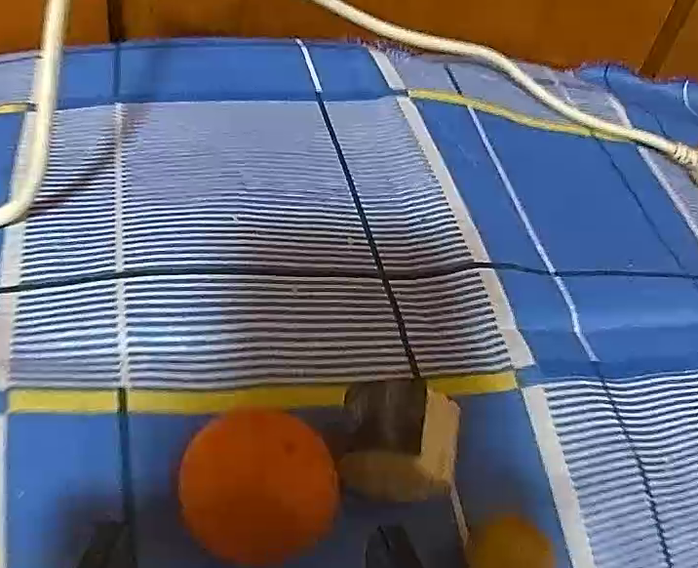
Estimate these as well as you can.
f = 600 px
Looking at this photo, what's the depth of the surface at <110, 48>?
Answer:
Approximately 10.9 in.
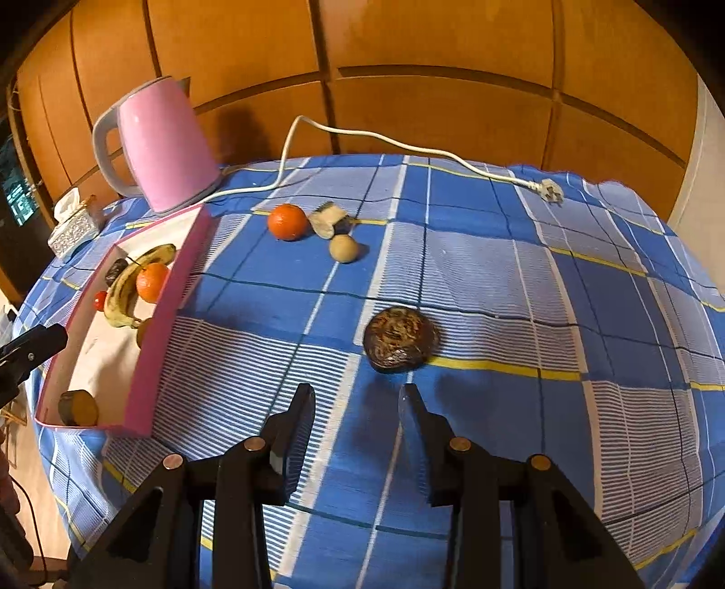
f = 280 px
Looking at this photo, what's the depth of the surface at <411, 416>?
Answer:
Approximately 3.6 in.
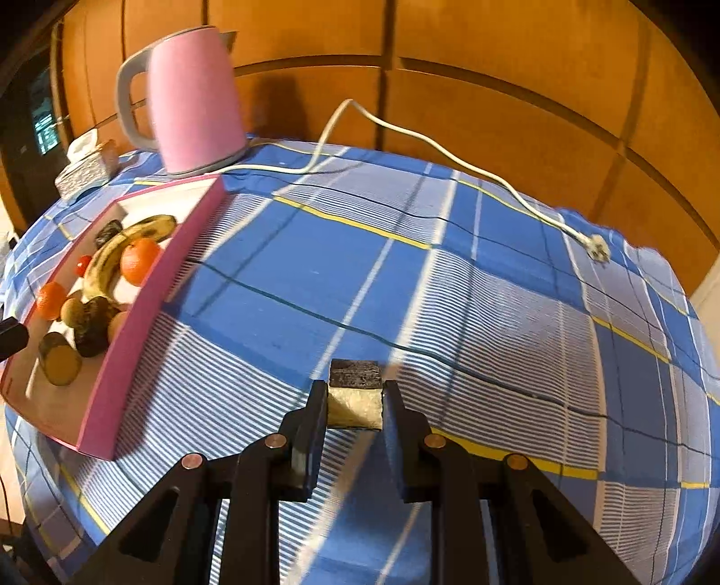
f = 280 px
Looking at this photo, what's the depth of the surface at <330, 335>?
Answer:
Approximately 6.8 in.
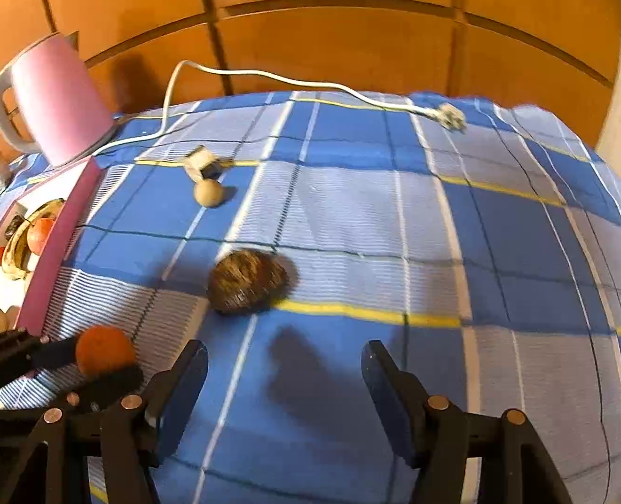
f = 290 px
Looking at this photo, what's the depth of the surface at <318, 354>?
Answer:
Approximately 6.0 in.
